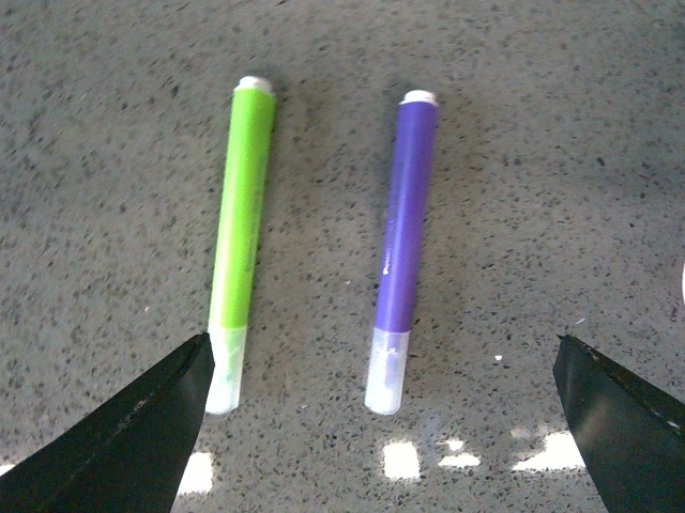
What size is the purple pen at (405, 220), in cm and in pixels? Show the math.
Real span ≈ 13.1 cm
Opposite edges: (383, 414), (420, 91)
Span in the image = √((420 - 383)² + (414 - 91)²) = 325 px
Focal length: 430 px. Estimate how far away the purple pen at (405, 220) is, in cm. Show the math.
Depth = focal length × real span / span in the image = 430 × 13.1 / 325 = 17.3 cm
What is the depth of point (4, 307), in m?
0.169
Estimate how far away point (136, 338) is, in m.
0.174
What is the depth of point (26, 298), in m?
0.170
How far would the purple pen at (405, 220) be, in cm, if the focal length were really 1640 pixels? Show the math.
Depth = focal length × real span / span in the image = 1640 × 13.1 / 325 = 66.1 cm
